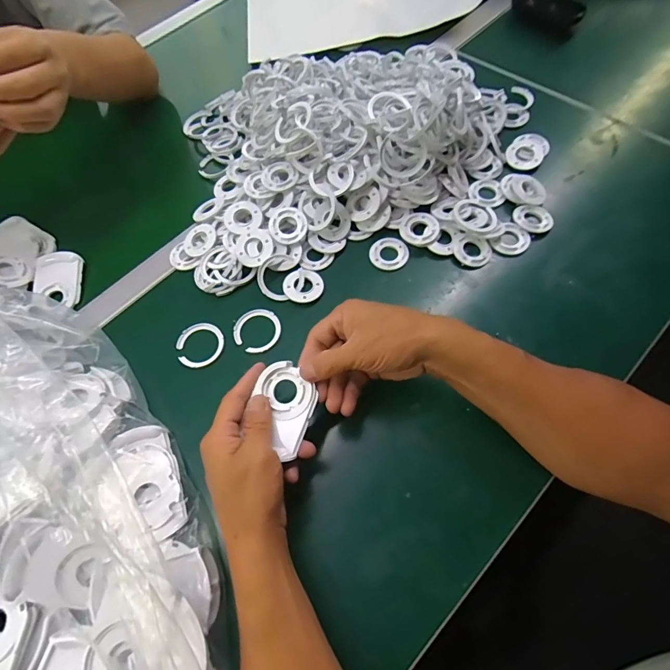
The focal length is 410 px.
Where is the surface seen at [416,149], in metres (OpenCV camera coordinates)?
(0.091, -0.205, 0.452)

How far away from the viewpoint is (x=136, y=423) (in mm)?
394

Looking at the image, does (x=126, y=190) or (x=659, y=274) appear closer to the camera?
(x=659, y=274)

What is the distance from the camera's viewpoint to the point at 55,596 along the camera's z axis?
0.334 meters

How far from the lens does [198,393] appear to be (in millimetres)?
427

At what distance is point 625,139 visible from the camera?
498 millimetres

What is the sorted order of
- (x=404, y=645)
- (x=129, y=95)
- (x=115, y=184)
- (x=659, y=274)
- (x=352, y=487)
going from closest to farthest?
(x=404, y=645) < (x=352, y=487) < (x=659, y=274) < (x=129, y=95) < (x=115, y=184)

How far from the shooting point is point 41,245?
1.721 ft

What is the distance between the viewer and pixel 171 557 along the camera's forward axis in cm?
33.9

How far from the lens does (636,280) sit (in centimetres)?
44.4

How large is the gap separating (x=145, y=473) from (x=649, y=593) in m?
0.476

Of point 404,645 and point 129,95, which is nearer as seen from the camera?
point 404,645

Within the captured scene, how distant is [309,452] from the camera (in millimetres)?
345

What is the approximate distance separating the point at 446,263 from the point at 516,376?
0.614ft

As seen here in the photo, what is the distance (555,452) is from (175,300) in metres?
0.409

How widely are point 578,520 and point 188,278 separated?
49.9cm

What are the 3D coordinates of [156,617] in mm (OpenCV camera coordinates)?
(-129, 204, 295)

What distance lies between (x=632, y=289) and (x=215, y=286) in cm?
45.6

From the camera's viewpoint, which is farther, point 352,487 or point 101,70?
point 101,70

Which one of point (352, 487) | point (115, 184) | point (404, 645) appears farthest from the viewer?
point (115, 184)

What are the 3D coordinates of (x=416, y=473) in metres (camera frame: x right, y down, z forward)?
(0.074, 0.125, 0.369)

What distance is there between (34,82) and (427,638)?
1.877ft

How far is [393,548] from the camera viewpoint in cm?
34.8
